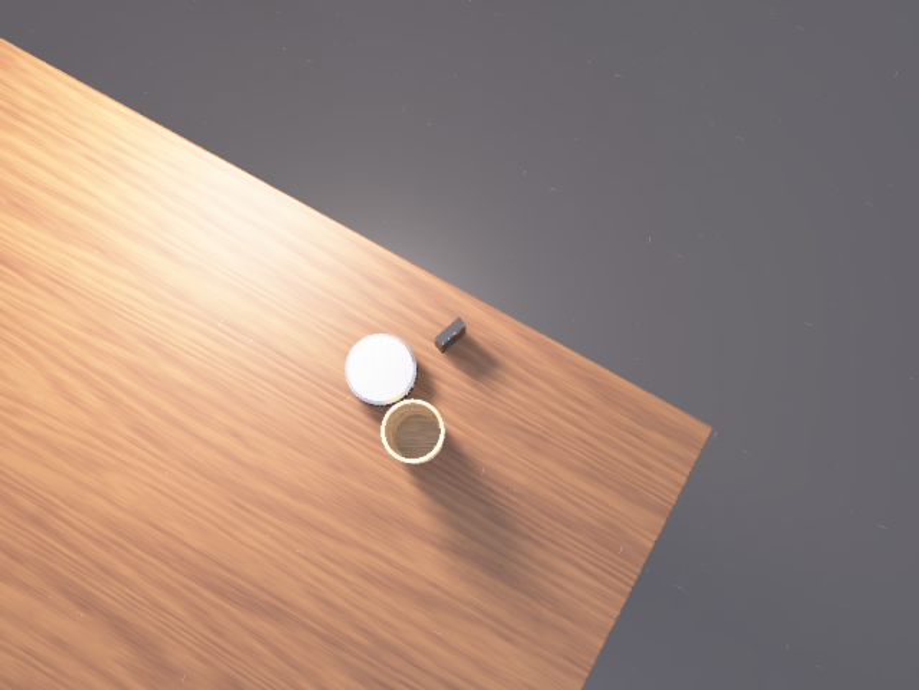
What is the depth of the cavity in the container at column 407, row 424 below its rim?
4 inches

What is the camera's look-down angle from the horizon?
80 deg

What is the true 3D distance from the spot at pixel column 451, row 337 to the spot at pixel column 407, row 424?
5 inches

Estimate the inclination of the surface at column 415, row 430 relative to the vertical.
90 deg

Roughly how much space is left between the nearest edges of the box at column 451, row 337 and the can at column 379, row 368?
1 inch

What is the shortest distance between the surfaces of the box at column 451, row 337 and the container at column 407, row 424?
3 inches

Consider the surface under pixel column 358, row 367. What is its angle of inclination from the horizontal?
0 deg

